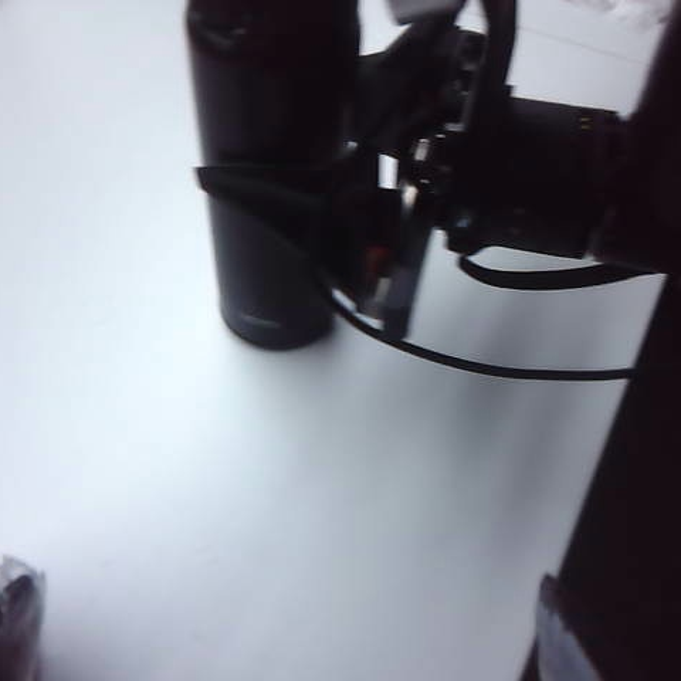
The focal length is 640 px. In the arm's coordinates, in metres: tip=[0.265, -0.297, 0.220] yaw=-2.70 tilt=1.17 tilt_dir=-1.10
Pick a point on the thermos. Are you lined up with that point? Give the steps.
Thermos: at (267, 284)
Spot straight below the gripper: below the picture
Offset right in the picture ≈ -0.037 m
Offset up in the picture ≈ 0.182 m
Picture right, in the arm's axes = (cos(yaw), sin(yaw)) = (cos(-2.70), sin(-2.70)) = (-0.904, -0.427)
Picture up, in the arm's axes = (-sin(yaw), cos(yaw)) = (0.427, -0.904)
Move = offset right × picture right + offset up × picture up = -0.037 × (-0.904, -0.427) + 0.182 × (0.427, -0.904) = (0.111, -0.149) m
Target = tip + move = (0.265, -0.297) + (0.111, -0.149) = (0.376, -0.446) m
Distance to move = √(0.111² + (-0.149)²) = 0.186 m
Lined up (within 0.02 m)? 0.186 ≥ 0.02, so no
